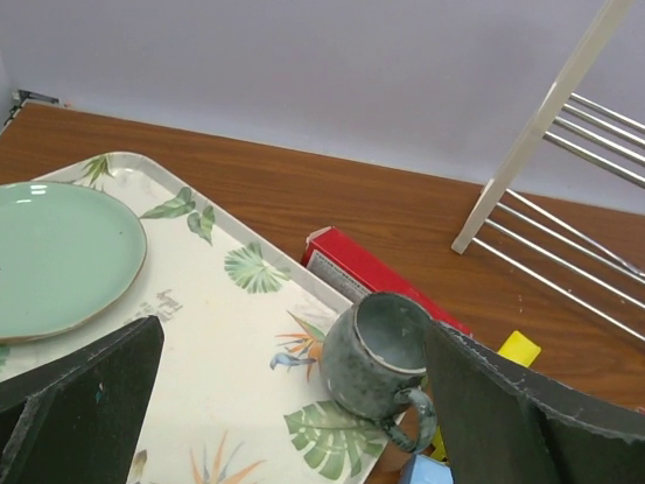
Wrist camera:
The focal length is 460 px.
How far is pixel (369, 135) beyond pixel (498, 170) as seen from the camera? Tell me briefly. Roughly 128 mm farther from the camera.
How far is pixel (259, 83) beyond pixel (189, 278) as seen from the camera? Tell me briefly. Roughly 196 mm farther from the camera.
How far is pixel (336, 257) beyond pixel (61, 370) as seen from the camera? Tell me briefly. Roughly 383 mm farther from the camera.
